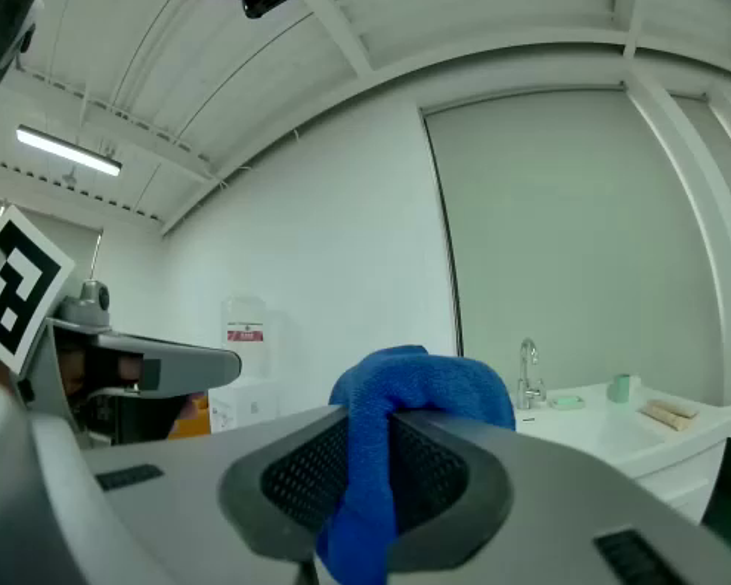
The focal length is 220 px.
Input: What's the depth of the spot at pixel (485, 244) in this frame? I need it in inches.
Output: 39.2 in, roughly.
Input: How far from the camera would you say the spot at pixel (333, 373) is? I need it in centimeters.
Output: 109.1 cm from the camera.
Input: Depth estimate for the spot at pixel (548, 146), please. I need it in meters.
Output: Roughly 0.898 m.
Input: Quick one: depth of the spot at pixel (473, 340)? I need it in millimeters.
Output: 950 mm from the camera.
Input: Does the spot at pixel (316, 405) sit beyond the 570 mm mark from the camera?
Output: Yes
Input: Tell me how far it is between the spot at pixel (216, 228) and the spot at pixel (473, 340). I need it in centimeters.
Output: The distance is about 245.9 cm.
